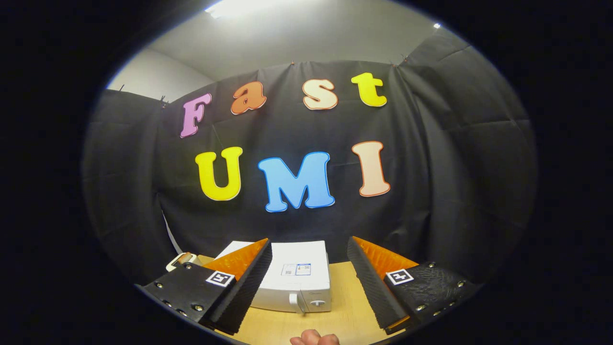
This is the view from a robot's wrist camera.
Question: Compare the depth of point column 434, row 191 and point column 333, row 262; which is closer to the camera?
Answer: Point column 434, row 191.

Question: What's the distance to point column 340, row 81 from the camera position?
Answer: 71.2 centimeters.

Question: Is point column 279, row 178 more than 200 centimeters from where the picture was taken? Yes or no?
Answer: No.

Question: Estimate the camera's range to point column 290, row 178.
Answer: 71.5 centimeters.

Question: How far is point column 271, row 217 from me, looking through this camera?
Answer: 72.7 centimeters.

Question: In this picture, how far from the camera is point column 231, row 204?
Answer: 72.2 centimeters.

Question: Now find how far point column 340, row 81 is from point column 279, row 178.
Answer: 70.1 centimeters.

